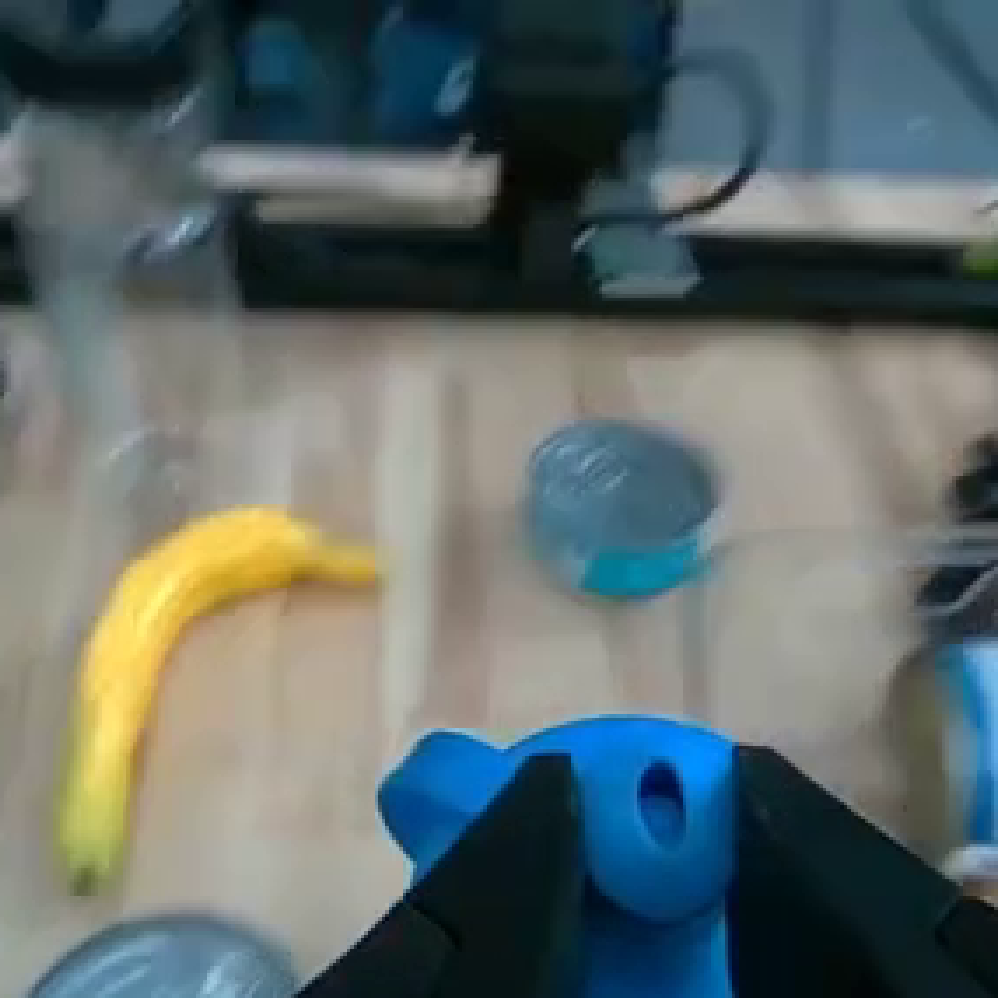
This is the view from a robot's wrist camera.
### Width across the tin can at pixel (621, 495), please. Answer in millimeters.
80 mm.

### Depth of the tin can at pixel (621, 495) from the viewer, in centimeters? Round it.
50 cm.

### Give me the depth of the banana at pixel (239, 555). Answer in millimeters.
458 mm.

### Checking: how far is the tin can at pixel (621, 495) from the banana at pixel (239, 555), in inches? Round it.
6 in.

